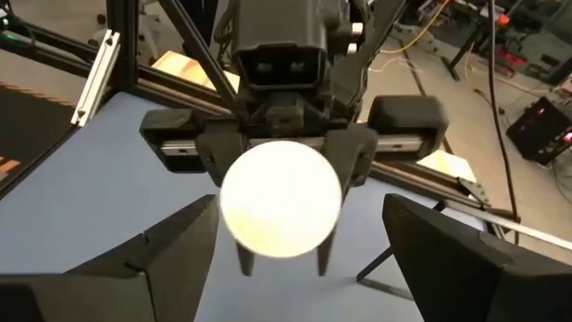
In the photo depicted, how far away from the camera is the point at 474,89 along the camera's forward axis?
12.677 feet

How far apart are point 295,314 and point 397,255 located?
295 millimetres

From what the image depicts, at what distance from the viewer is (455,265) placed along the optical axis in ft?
0.239

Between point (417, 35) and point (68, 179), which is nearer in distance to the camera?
point (68, 179)

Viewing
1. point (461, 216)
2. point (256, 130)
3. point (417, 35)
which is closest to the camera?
point (256, 130)

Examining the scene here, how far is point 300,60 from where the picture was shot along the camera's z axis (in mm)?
156

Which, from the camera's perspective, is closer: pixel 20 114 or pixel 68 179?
pixel 68 179

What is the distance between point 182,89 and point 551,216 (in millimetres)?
2961

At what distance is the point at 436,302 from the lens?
0.264 ft

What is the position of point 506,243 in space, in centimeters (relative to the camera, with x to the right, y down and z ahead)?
(5.2, 2.0, 7.2)

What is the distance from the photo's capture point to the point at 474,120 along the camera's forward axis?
3.215 metres

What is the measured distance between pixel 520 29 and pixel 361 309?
4.610 meters

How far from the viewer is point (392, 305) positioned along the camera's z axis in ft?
1.319

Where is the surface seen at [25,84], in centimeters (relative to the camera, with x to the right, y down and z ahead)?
(-41.1, -12.0, 46.3)

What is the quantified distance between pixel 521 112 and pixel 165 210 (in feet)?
14.572

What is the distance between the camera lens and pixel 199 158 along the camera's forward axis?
21.9cm

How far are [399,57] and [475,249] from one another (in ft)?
13.324

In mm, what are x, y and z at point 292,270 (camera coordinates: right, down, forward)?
(7, 141, 390)

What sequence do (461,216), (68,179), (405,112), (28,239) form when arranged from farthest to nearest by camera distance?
(461,216), (68,179), (28,239), (405,112)

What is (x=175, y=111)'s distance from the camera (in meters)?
0.185

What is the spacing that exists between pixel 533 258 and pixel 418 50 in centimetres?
478.1

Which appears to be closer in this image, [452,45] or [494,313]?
[494,313]

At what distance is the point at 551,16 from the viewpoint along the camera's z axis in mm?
3481
